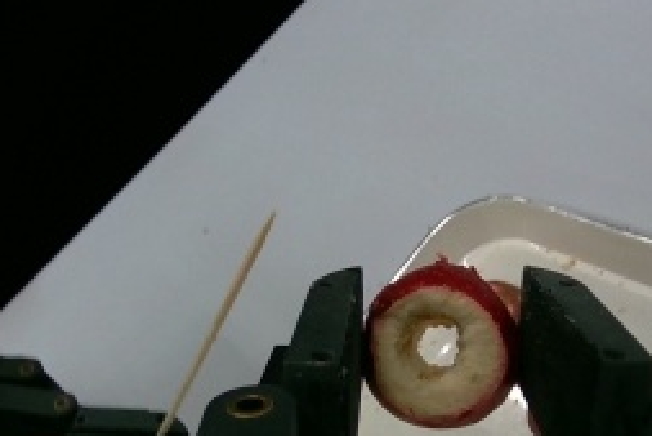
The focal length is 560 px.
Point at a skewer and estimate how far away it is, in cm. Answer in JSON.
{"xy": [258, 238], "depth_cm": 31.7}
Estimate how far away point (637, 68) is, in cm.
25.0
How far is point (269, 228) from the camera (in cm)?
32.0
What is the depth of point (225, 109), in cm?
46.2
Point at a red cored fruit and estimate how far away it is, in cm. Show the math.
Position in the image: (436, 313)
Opposite edges: (367, 343), (514, 343)
Size in pixels = 514 - 367 = 147 px
Physical size ≈ 2.3 cm
Distance from the camera = focal length × physical size / size in pixels = 560 × 2.3 / 147 = 8.8 cm
